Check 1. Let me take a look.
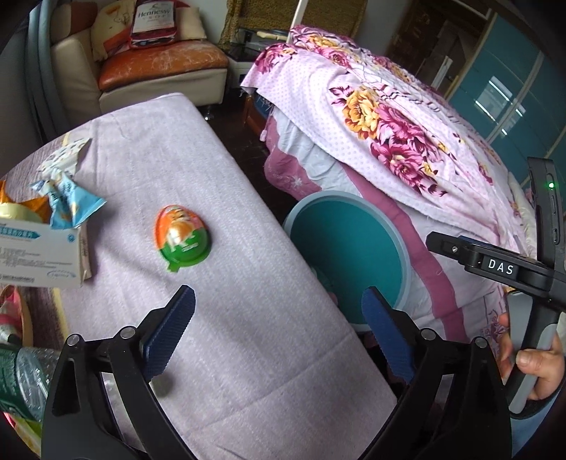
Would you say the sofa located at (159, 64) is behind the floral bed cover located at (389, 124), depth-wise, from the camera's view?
yep
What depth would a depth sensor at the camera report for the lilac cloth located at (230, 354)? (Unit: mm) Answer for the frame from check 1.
approx. 155 mm
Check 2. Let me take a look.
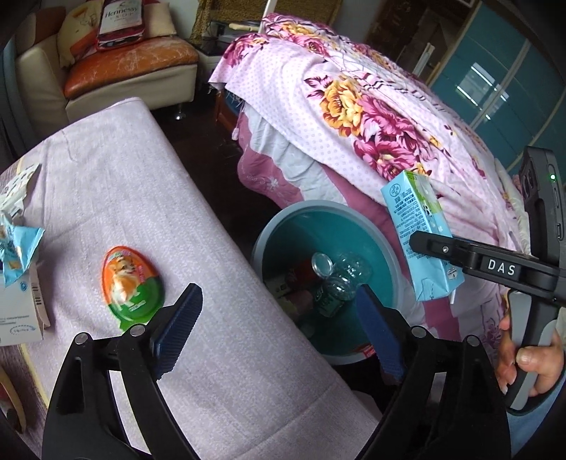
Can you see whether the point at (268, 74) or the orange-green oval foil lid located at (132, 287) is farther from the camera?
the point at (268, 74)
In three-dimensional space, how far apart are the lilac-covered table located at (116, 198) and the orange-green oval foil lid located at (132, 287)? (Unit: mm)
approx. 108 mm
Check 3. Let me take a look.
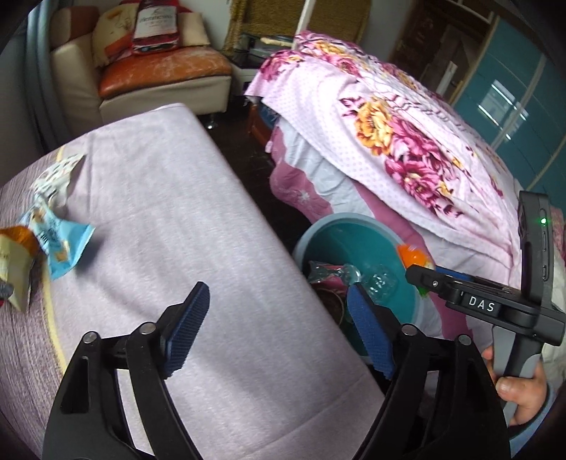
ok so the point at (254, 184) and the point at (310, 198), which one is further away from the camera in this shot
the point at (254, 184)
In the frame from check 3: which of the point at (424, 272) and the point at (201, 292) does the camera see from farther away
the point at (424, 272)
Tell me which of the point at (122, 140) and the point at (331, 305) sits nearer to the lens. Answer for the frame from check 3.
the point at (122, 140)
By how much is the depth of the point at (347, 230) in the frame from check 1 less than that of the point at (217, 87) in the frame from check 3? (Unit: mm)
419 mm
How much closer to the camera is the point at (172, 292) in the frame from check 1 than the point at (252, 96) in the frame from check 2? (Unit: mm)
298 mm
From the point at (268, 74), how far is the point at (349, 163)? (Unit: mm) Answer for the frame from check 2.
approx. 289 mm
